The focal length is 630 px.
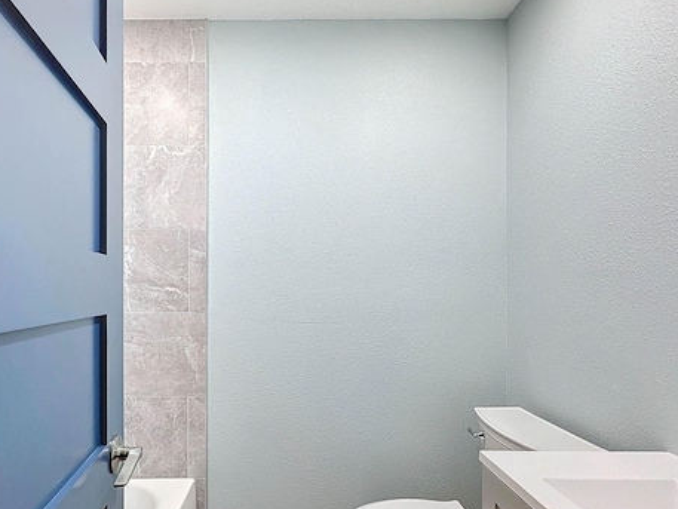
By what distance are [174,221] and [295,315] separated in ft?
2.19

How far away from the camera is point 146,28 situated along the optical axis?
275 cm

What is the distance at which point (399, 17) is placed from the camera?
109 inches

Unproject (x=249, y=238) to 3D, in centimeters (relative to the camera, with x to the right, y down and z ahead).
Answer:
(-39, -7, 273)

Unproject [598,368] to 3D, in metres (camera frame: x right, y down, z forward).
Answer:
(0.77, 0.34, 1.93)

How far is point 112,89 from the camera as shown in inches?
41.9

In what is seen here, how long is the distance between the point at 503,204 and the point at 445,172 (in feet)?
0.93

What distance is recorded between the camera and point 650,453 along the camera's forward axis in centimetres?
155

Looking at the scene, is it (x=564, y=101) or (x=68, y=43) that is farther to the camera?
(x=564, y=101)

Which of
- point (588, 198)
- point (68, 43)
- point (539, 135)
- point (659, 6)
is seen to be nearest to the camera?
point (68, 43)

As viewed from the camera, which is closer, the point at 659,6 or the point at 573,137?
the point at 659,6

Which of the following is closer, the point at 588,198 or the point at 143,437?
the point at 588,198

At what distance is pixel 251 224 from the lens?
108 inches

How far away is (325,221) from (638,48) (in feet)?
4.46

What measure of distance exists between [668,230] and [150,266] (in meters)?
1.96

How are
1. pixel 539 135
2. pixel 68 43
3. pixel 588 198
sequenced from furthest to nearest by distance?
pixel 539 135
pixel 588 198
pixel 68 43

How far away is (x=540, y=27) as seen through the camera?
8.07ft

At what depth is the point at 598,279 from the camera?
1949 millimetres

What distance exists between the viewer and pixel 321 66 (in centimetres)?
278

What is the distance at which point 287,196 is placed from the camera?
9.00 ft

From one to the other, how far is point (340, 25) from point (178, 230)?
113 cm

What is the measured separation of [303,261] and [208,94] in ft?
2.75

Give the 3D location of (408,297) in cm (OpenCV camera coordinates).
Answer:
(30, 19, 276)
